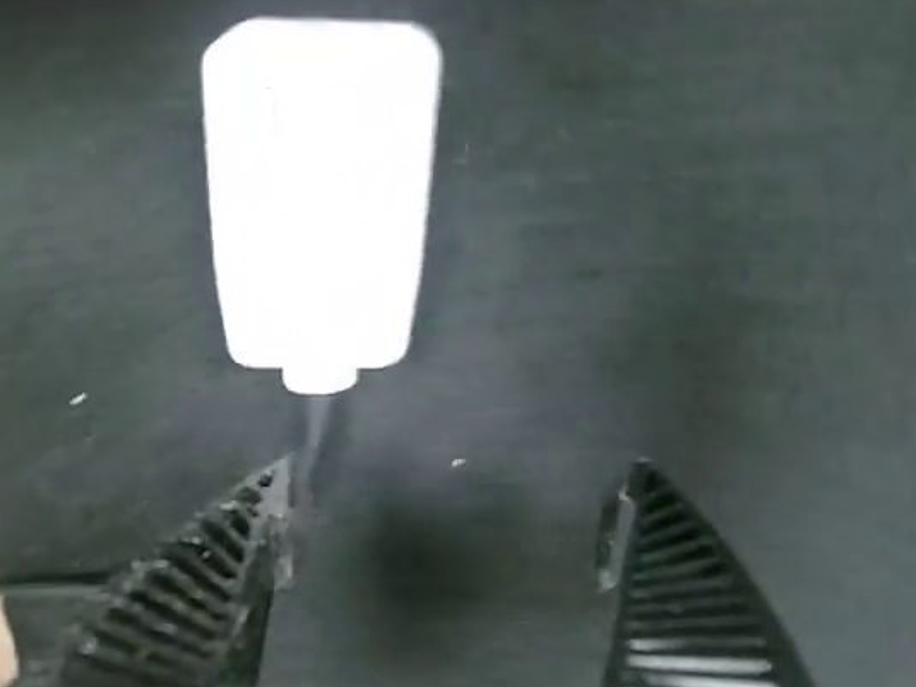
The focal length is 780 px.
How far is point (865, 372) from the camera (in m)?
0.143
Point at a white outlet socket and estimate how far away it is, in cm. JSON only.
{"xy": [321, 194], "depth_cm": 11.4}
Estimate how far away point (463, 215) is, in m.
0.131
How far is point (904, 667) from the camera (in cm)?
17.8
